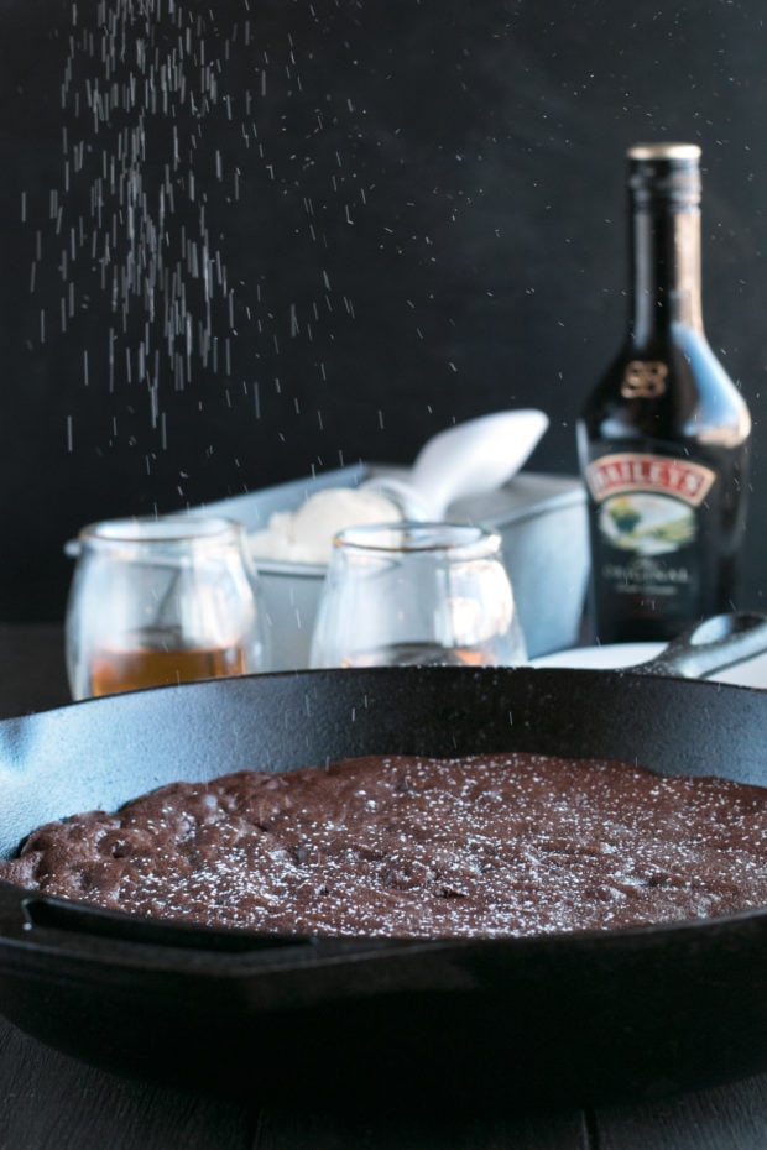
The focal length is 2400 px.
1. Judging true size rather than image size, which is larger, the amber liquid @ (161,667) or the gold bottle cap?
The amber liquid
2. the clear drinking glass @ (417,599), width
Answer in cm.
7.8cm
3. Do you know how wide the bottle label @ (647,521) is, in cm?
4.8cm
